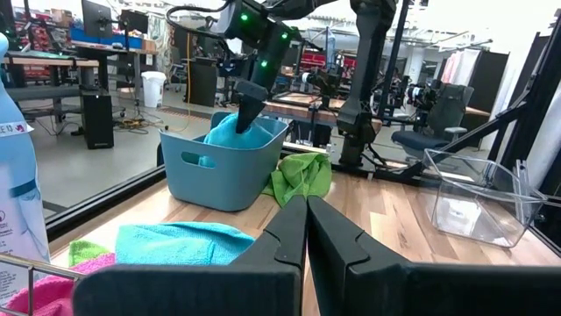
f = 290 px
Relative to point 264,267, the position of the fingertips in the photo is higher.
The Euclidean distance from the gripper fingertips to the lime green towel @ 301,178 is 435 millimeters.
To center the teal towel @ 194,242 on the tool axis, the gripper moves 84 millimeters left and 90 millimeters down.
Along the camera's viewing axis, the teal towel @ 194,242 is 237 millimeters out.
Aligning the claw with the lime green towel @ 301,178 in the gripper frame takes 24 millimeters right and 162 millimeters down.
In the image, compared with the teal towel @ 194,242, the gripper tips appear higher.
